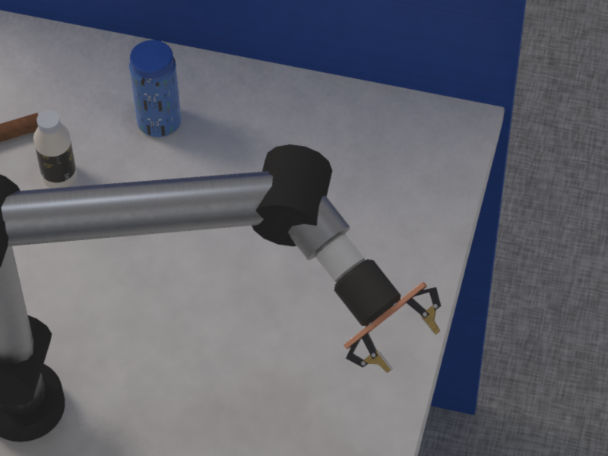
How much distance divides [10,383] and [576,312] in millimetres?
1513

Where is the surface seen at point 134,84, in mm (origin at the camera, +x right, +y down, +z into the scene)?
(-229, -194, 2584)

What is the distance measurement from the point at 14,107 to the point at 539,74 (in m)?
1.47

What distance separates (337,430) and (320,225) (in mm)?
371

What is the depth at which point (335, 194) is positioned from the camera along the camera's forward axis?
102.63 inches

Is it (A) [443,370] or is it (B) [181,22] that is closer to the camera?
(B) [181,22]

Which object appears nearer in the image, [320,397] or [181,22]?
[320,397]

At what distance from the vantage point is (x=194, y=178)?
2130 millimetres

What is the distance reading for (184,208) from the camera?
6.919 feet

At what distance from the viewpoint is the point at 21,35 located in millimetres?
2779

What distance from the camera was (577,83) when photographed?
384.5 cm

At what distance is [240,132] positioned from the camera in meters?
2.67

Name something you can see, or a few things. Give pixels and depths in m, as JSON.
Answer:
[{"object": "bottle", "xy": [54, 151], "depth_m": 2.550}]

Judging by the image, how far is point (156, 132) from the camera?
8.702 feet

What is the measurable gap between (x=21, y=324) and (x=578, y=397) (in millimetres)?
1466

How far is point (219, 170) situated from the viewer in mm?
2633

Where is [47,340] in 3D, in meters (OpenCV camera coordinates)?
(-0.314, 0.138, 2.331)

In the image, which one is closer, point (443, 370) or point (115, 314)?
point (115, 314)
